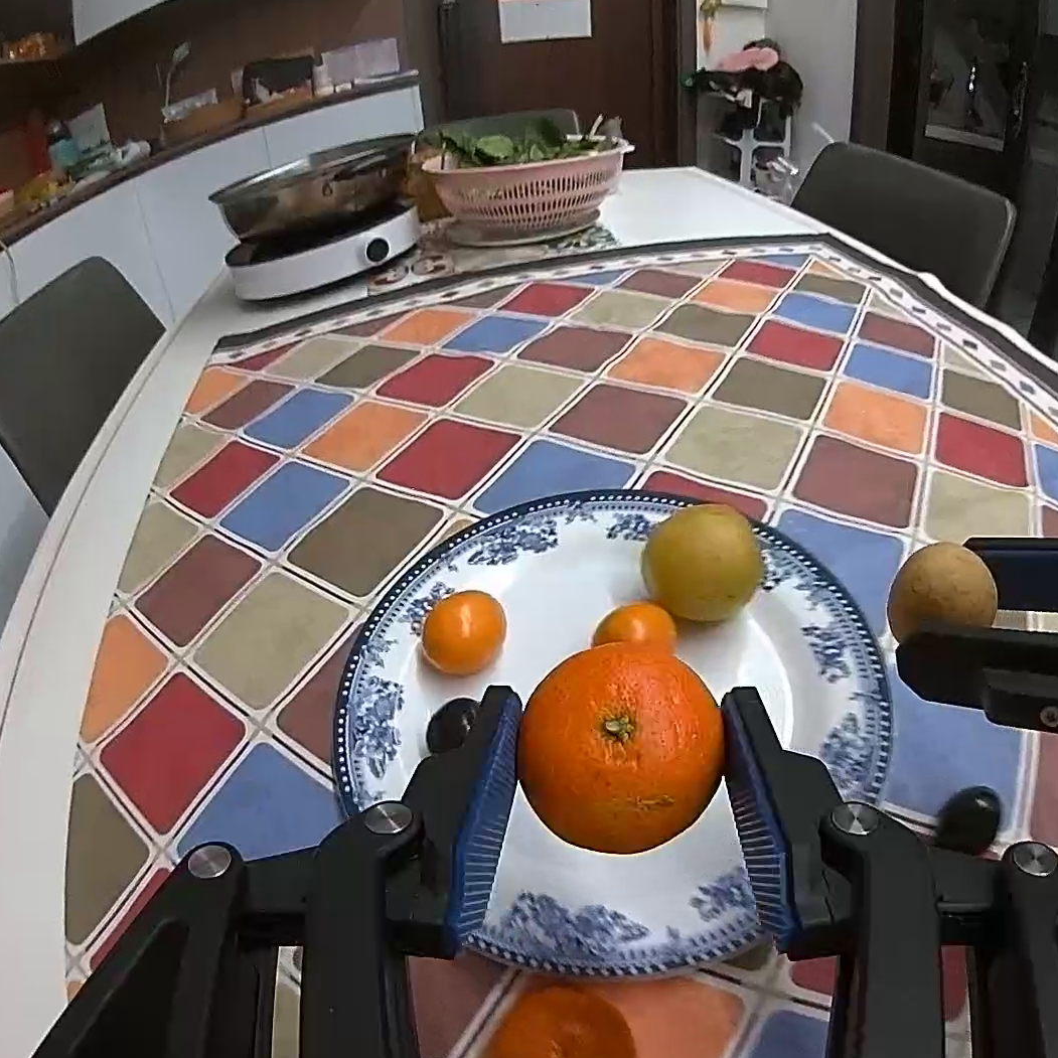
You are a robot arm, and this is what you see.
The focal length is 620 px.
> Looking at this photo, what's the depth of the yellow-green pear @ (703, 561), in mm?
235 millimeters
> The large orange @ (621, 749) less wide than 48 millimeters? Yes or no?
yes
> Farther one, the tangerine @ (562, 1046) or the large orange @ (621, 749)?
the tangerine
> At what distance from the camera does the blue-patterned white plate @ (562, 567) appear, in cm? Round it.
28 centimeters
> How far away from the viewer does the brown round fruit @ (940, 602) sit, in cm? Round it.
12 centimeters
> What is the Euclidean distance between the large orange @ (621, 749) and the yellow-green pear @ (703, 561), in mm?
145 millimeters
